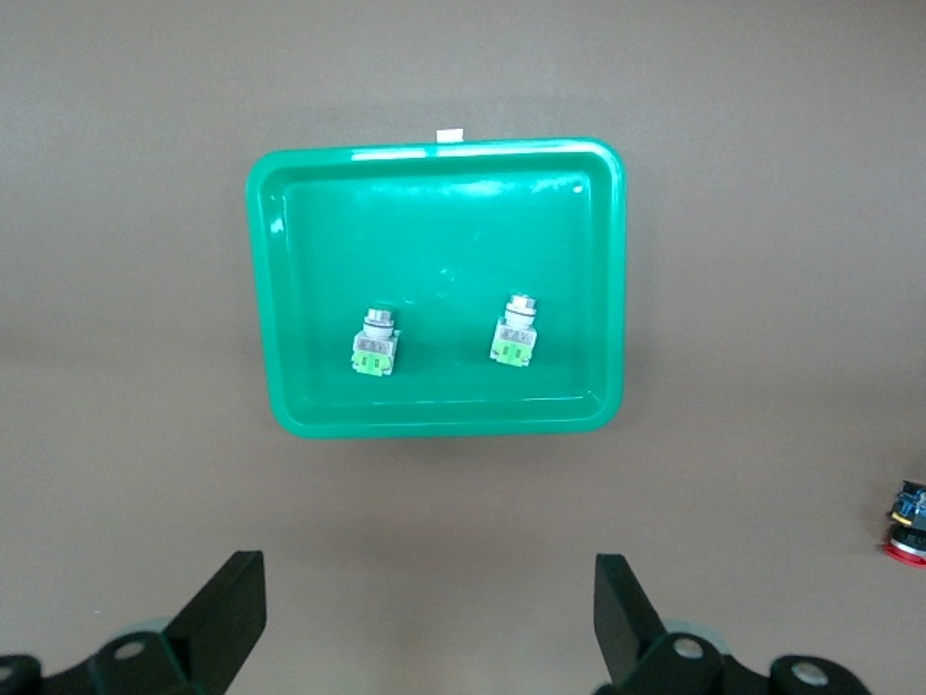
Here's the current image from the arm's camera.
<question>Could you estimate how far the green tray at pixel (x=434, y=148) is from the fingertips of the gripper? [cm] A rough figure will do.</question>
<answer>40 cm.</answer>
